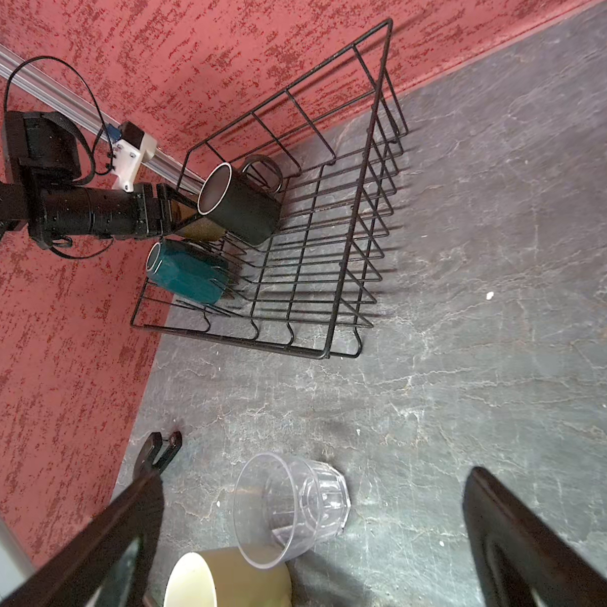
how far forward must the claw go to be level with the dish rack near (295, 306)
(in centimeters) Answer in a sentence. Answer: The approach-axis offset between the TCP and the dish rack near (295, 306) is 37.0 centimetres.
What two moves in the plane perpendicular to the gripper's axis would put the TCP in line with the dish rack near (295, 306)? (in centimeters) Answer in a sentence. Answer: The in-plane displacement from the gripper axis to the dish rack near (295, 306) amounts to 2.2 centimetres left and 14.2 centimetres down.
